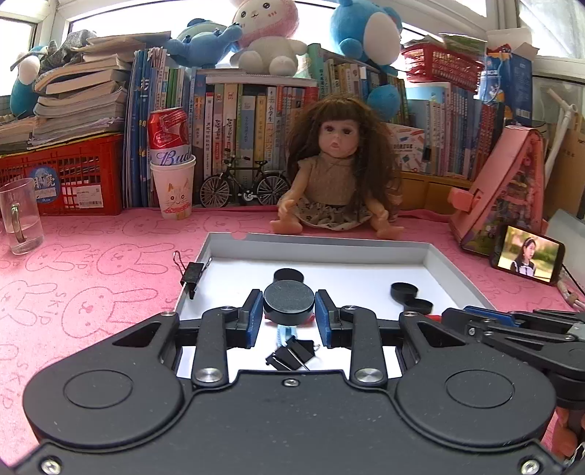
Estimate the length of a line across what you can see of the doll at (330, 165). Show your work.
Physical span ≈ 18.8 cm
Edge pixels: (287, 163), (396, 168)
Apparent span = √((396 − 287)² + (168 − 163)²) = 109 px
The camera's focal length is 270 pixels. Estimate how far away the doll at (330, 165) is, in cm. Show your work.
Distance from the camera = focal length × physical span / apparent span = 270 × 18.8 / 109 = 46.6 cm
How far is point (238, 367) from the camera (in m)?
0.187
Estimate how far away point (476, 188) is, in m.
0.434
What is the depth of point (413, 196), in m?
0.550
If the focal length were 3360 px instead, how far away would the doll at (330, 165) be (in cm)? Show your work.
Distance from the camera = focal length × physical span / apparent span = 3360 × 18.8 / 109 = 579.5 cm
